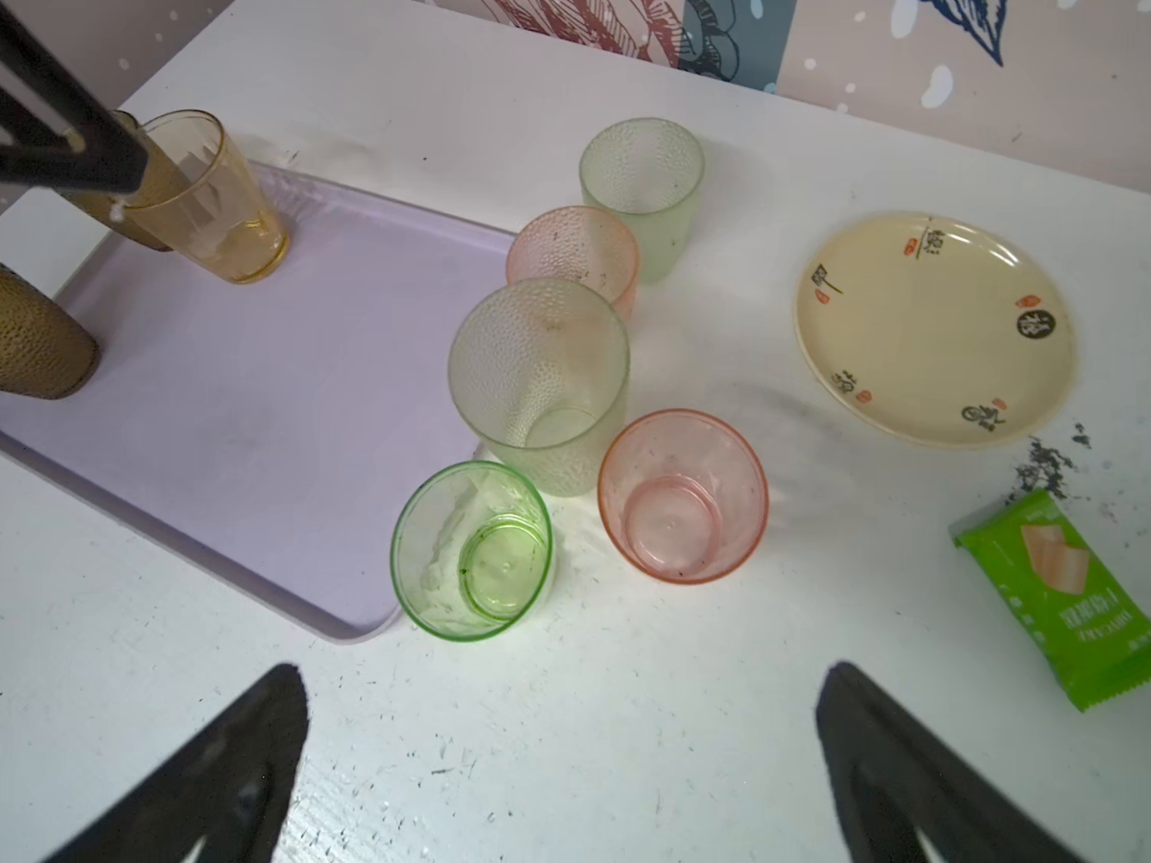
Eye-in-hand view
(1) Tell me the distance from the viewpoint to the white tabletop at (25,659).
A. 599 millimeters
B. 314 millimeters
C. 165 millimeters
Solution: B. 314 millimeters
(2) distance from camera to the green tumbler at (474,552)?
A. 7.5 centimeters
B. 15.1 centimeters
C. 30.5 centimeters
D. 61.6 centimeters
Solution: C. 30.5 centimeters
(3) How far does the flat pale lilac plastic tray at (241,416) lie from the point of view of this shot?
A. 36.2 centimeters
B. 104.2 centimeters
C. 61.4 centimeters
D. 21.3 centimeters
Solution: A. 36.2 centimeters
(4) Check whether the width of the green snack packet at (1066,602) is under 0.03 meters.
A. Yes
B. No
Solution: B. No
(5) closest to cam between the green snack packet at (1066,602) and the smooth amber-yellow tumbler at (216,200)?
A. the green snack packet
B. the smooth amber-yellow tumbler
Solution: A. the green snack packet
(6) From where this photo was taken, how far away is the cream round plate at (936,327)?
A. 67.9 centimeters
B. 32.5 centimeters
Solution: B. 32.5 centimeters
